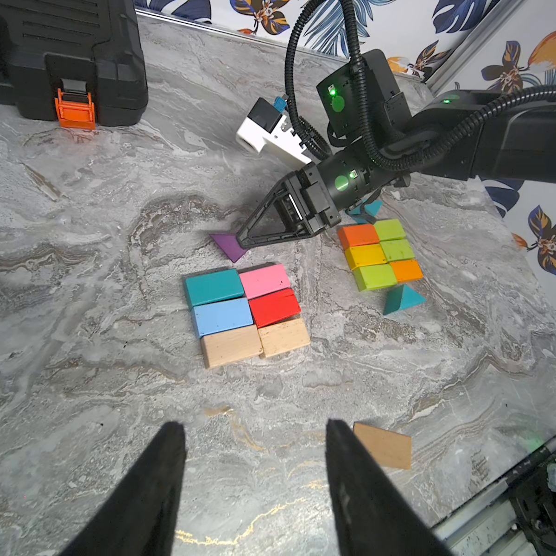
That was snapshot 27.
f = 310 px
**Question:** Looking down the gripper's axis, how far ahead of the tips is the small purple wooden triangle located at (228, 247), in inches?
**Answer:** The small purple wooden triangle located at (228, 247) is 10.8 in ahead.

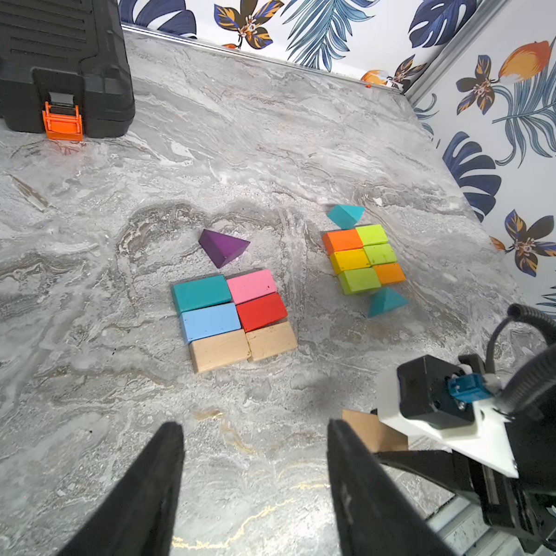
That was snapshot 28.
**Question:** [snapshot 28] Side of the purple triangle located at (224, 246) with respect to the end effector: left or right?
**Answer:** Pretty sure it's left.

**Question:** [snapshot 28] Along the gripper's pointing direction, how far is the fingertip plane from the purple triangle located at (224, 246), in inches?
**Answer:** Roughly 11.1 in.

